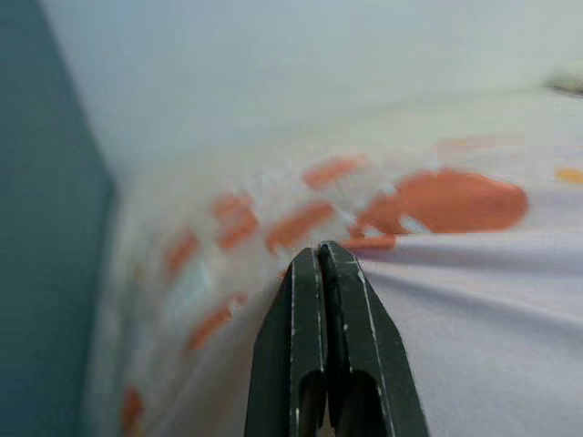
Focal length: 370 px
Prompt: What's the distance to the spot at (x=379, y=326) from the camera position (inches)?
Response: approximately 2.9 inches

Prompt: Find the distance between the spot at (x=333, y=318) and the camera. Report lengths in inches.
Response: approximately 3.0 inches

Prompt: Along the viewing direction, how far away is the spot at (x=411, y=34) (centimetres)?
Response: approximately 83.6 centimetres

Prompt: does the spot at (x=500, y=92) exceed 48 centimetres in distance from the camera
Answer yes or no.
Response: yes

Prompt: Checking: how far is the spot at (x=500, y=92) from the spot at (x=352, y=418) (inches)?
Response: approximately 42.0 inches

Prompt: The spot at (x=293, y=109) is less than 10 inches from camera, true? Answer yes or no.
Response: no

